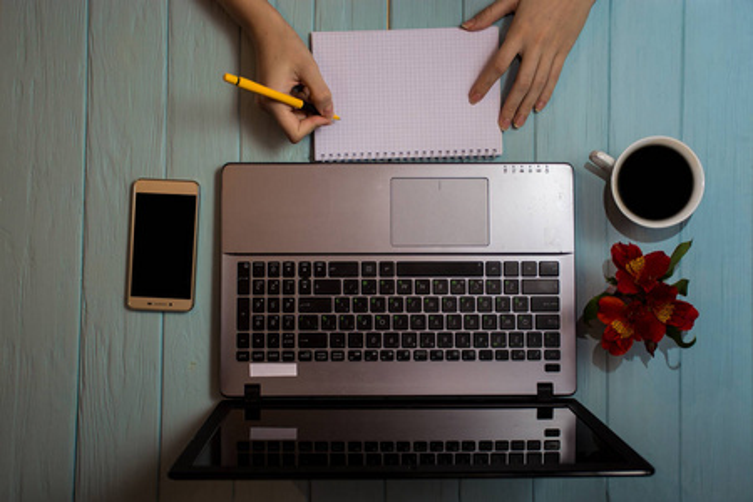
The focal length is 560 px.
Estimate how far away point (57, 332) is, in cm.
62.6
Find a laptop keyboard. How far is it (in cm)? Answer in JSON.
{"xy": [400, 310], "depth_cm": 60.4}
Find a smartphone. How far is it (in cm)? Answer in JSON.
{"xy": [163, 245], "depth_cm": 61.8}
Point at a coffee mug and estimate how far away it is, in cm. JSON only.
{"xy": [655, 181], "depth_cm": 59.1}
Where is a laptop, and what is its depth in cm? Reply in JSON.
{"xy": [399, 325], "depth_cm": 60.3}
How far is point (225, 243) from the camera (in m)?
0.606
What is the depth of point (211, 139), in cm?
63.2
